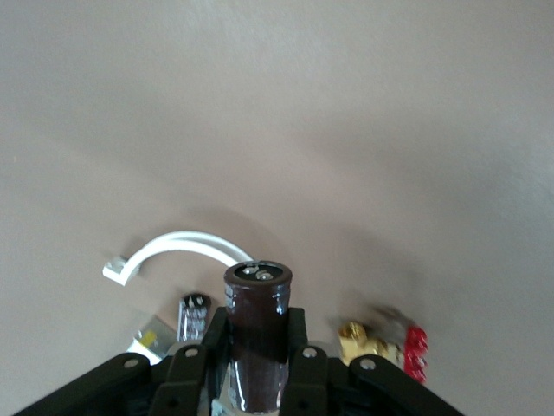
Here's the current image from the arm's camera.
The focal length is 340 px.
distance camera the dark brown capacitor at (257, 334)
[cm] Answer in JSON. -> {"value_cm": 13.7}
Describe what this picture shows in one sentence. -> A black gripper is at the bottom of the view with a dark brown cylindrical capacitor between its fingers, and a few other small parts lie around it on a plain greyish surface.
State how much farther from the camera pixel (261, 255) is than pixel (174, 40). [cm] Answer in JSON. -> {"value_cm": 4.6}
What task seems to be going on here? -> The gripper seems to be picking up or holding a brown capacitor.
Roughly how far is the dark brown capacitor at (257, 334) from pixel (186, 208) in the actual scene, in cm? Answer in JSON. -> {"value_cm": 20.0}
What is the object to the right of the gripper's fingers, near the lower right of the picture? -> A brass-coloured fitting with a red end
